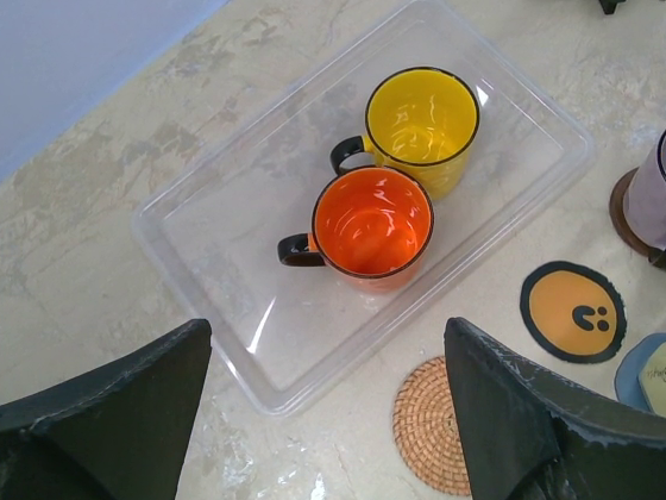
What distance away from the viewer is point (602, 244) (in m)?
0.394

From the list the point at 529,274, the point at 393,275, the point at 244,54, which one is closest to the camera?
the point at 393,275

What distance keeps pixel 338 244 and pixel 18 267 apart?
1.075 feet

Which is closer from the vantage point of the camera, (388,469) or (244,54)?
(388,469)

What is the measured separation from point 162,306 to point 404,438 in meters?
0.249

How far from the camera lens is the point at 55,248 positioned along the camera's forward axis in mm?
471

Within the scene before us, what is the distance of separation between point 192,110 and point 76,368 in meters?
0.278

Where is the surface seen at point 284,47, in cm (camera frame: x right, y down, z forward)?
(-5.2, -21.8, 49.9)

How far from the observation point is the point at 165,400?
11.2 cm

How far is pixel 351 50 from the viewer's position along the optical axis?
48.5 centimetres

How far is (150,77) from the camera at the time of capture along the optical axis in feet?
1.680

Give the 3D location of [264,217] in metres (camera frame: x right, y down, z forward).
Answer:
(-0.065, -0.031, 0.447)

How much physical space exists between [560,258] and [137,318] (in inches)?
15.30

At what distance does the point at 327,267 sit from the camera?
0.426 meters

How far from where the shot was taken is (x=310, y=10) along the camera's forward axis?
0.507 m

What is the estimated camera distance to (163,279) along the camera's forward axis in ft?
1.459

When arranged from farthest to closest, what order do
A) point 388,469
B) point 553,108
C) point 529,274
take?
1. point 553,108
2. point 529,274
3. point 388,469

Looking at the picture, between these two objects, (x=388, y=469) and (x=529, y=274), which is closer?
(x=388, y=469)

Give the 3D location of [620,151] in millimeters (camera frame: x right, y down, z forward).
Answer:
(266, -91, 414)

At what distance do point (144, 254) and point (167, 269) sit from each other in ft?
0.098

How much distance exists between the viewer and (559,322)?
1.254 feet

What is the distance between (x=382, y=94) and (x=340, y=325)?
0.198 m

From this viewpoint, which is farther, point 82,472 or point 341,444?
point 341,444
